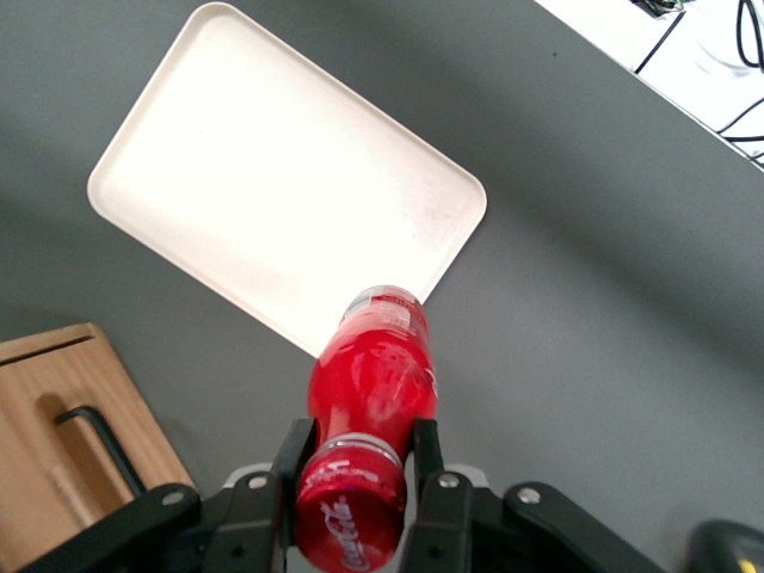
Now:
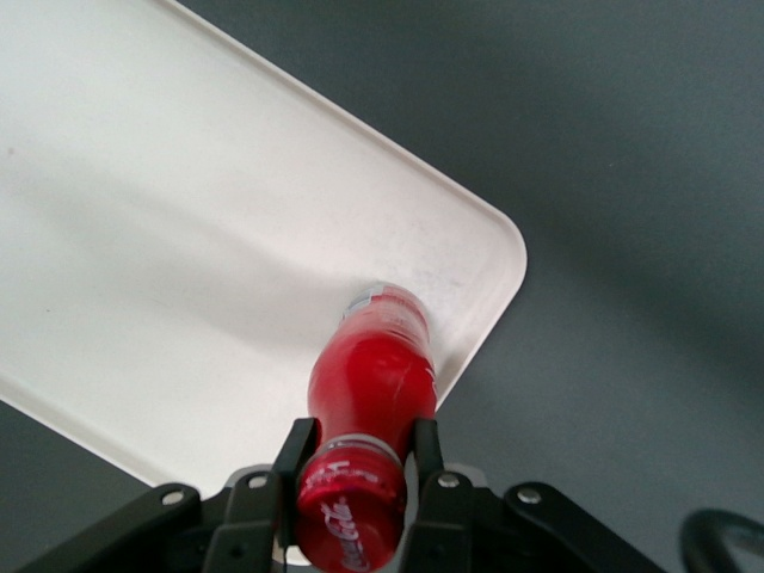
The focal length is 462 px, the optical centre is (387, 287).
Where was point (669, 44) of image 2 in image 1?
[564, 93]
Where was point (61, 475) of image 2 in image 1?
[211, 323]
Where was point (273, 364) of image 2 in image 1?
[340, 261]
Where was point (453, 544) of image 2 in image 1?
on the gripper
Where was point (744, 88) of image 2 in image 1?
[604, 119]
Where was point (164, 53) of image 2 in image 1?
[291, 84]
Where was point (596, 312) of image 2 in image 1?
[523, 239]
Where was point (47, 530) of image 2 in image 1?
[200, 356]
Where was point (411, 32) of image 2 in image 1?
[426, 80]
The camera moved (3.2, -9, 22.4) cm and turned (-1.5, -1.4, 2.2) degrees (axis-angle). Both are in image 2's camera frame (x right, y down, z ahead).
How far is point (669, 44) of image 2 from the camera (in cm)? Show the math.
Same point in image 1: (564, 93)
Lens distortion: small
Without the rotation = (564, 93) rotated by (1.5, 1.4, -2.2) degrees = (571, 70)
Shift in x = 571 − 669 = -98 px
Pixels from centre = 571 − 387 = 184 px
Depth = (focal length × move right − pixels from centre × move ahead) / shift = (462 × 3.2 − 184 × 22.4) / (-98) = (1478.4 − 4121.6) / (-98) = -2643.2 / (-98) = 27.0 cm
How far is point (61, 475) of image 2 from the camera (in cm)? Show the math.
Same point in image 1: (211, 323)
Lens distortion: small
Without the rotation = (211, 323) rotated by (1.5, 1.4, -2.2) degrees = (225, 317)
Shift in x = 225 − 61 = 164 px
Pixels from centre = 225 − 387 = -162 px
Depth = (focal length × move right − pixels from centre × move ahead) / shift = (462 × 3.2 − (-162) × 22.4) / 164 = (1478.4 − (-3628.8)) / 164 = 5107.2 / 164 = 31.1 cm
